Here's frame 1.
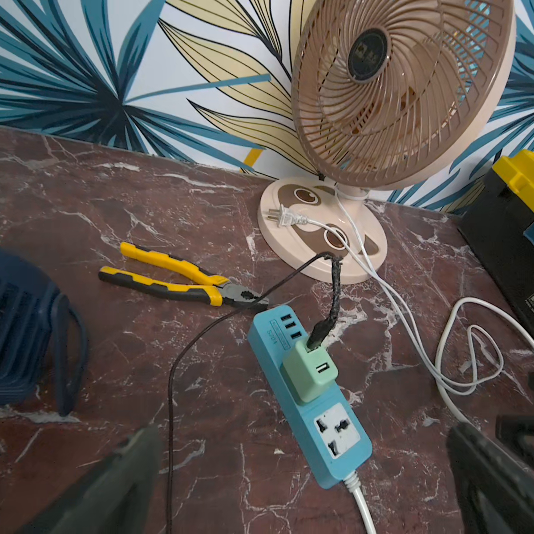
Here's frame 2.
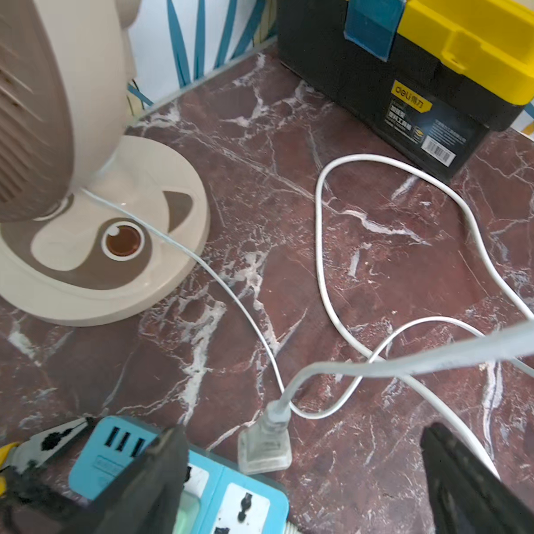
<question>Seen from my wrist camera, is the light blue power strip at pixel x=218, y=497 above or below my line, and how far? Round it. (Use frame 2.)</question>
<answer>Nudge it 15 centimetres down.</answer>
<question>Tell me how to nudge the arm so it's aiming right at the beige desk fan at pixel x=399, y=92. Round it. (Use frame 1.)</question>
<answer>You'd go 10 centimetres right and 10 centimetres up.</answer>
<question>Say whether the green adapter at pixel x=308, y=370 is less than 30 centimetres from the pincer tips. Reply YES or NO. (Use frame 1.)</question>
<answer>YES.</answer>
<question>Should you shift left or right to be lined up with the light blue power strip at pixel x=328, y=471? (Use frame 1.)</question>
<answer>Right, I think.</answer>
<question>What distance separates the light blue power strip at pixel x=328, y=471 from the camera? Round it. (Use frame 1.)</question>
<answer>I'd estimate 25 centimetres.</answer>
